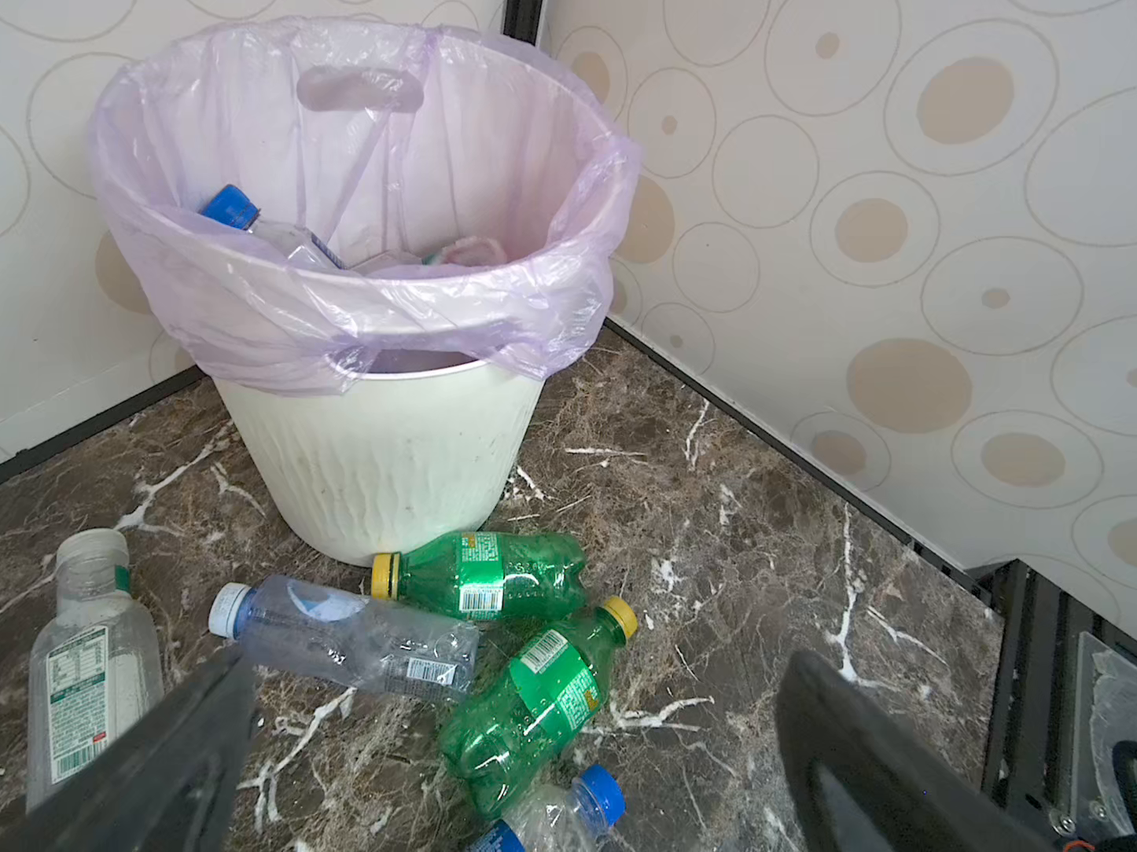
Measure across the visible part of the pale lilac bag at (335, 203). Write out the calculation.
Actual span ≈ 23.4 cm
Edges: (106, 220), (635, 181)
Span in the image = √((635 - 106)² + (220 - 181)²) = 530 px
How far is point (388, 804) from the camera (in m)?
0.342
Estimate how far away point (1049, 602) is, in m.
0.513
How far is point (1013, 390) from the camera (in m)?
0.478
